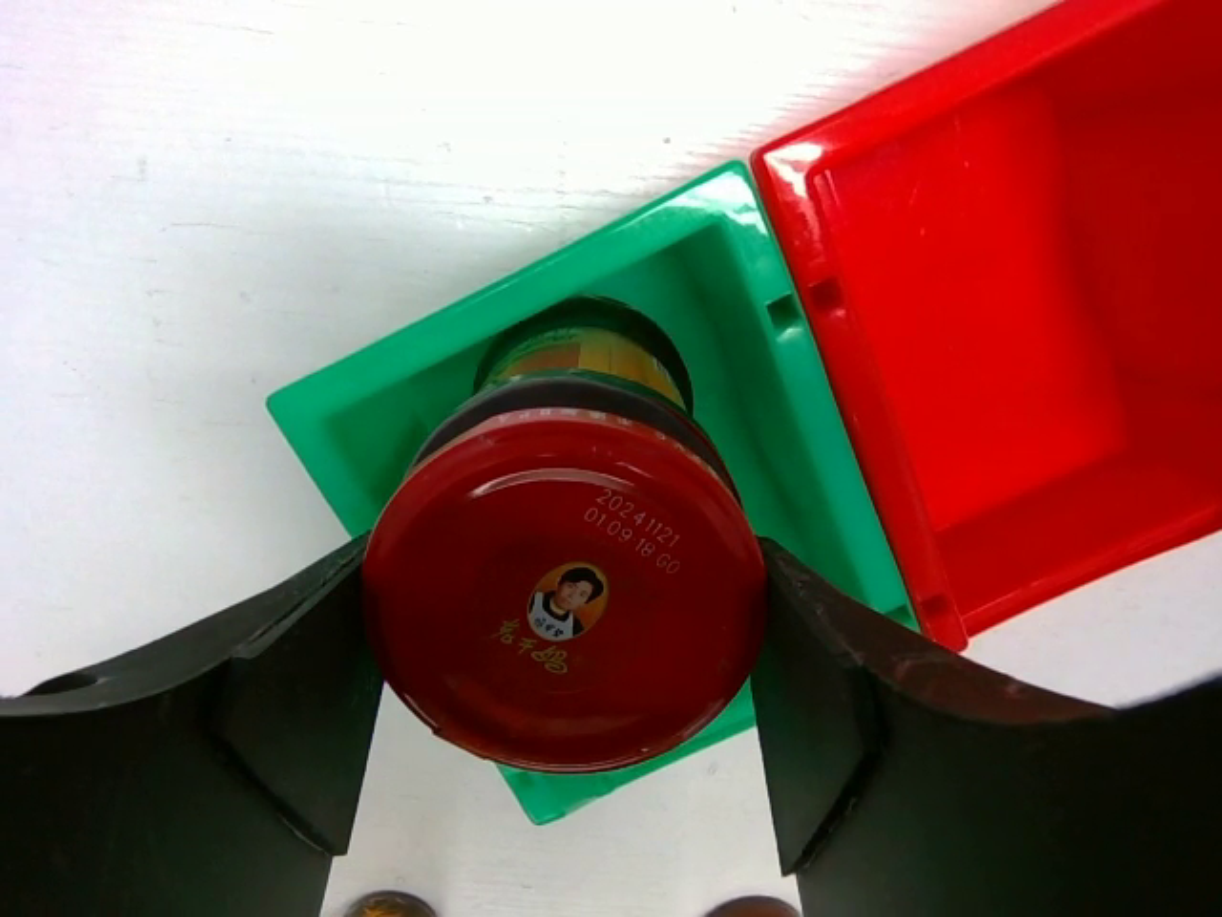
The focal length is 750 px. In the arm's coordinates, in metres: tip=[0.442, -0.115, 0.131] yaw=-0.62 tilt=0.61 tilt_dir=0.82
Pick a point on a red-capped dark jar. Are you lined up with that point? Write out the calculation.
Red-capped dark jar: pixel (564, 612)
Where the gripper would land if lowered vertically: (569, 550)
Gap right in the picture ≈ -0.002 m
Gap up in the picture ≈ 0.003 m
Picture right, in the arm's axes = (cos(yaw), sin(yaw)) = (cos(-0.62), sin(-0.62)) = (0.814, -0.581)
Picture up, in the arm's axes = (-sin(yaw), cos(yaw)) = (0.581, 0.814)
Move = gap right × picture right + gap up × picture up = -0.002 × (0.814, -0.581) + 0.003 × (0.581, 0.814) = (0.000, 0.004) m
Goal = tip + move = (0.442, -0.115) + (0.000, 0.004) = (0.442, -0.111) m
Distance to move = √(0.000² + 0.004²) = 0.004 m
Lined up (within 0.02 m)? 0.004 < 0.02, so yes
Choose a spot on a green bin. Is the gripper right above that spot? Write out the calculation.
Green bin: pixel (361, 430)
Where the gripper would land if lowered vertically: (569, 550)
Gap right in the picture ≈ -0.047 m
Gap up in the picture ≈ 0.017 m
Picture right, in the arm's axes = (cos(yaw), sin(yaw)) = (cos(-0.62), sin(-0.62)) = (0.814, -0.581)
Picture up, in the arm's axes = (-sin(yaw), cos(yaw)) = (0.581, 0.814)
Move = gap right × picture right + gap up × picture up = -0.047 × (0.814, -0.581) + 0.017 × (0.581, 0.814) = (-0.028, 0.041) m
Goal = tip + move = (0.442, -0.115) + (-0.028, 0.041) = (0.414, -0.074) m
Distance to move = √((-0.028)² + 0.041²) = 0.050 m
Lined up (within 0.02 m)? 0.050 ≥ 0.02, so no
